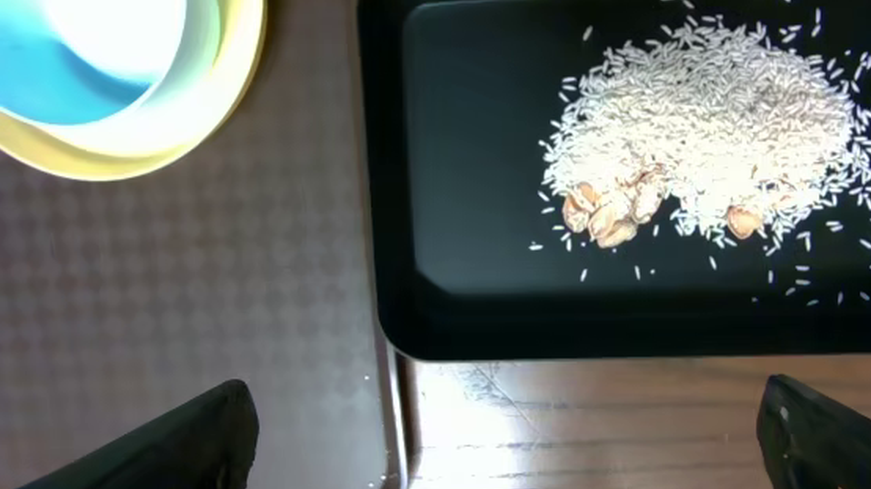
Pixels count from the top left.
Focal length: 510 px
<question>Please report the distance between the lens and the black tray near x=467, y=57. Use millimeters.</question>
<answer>approximately 263 millimetres</answer>
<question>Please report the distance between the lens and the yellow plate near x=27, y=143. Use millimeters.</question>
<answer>approximately 270 millimetres</answer>
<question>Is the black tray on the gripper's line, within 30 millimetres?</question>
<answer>no</answer>
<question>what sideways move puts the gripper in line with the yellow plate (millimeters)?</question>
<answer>252 millimetres left</answer>
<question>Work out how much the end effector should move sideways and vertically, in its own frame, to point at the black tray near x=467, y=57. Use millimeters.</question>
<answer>16 millimetres left, then 46 millimetres up</answer>
